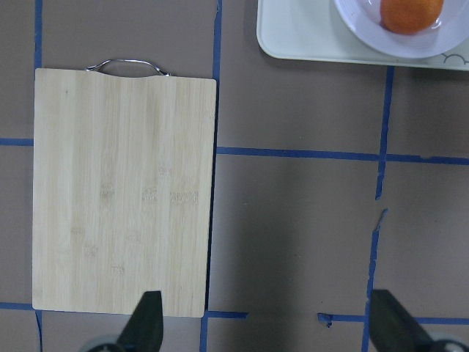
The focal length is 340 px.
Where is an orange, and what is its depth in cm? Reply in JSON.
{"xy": [410, 13], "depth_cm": 41.3}
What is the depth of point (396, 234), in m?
0.486
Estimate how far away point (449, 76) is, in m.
0.469
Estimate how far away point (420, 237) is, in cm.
48.7
